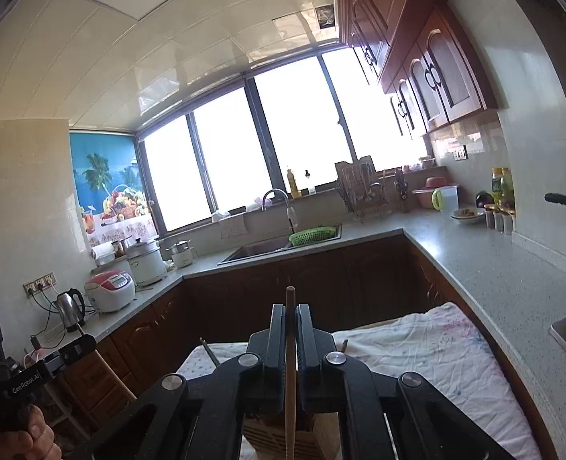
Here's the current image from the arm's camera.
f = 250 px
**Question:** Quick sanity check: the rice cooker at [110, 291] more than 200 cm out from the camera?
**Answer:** no

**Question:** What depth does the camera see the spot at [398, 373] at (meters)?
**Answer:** 0.384 m

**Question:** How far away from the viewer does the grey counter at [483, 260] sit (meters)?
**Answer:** 0.565 m

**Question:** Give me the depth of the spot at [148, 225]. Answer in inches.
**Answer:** 88.3 in

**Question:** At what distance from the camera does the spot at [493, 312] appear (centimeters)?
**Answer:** 35.3 cm

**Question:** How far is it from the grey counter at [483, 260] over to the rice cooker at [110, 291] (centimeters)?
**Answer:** 163.2 cm

